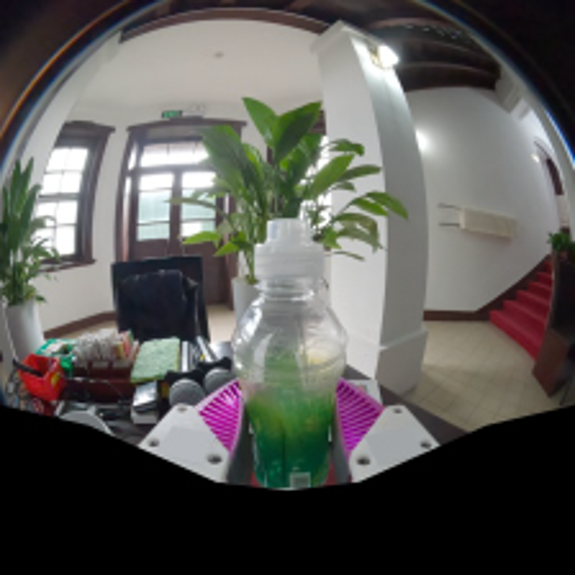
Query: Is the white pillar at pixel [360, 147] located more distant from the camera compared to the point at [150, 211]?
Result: No
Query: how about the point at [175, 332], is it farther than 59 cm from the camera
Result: Yes
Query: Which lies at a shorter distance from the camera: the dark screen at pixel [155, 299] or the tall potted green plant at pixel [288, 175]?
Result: The tall potted green plant
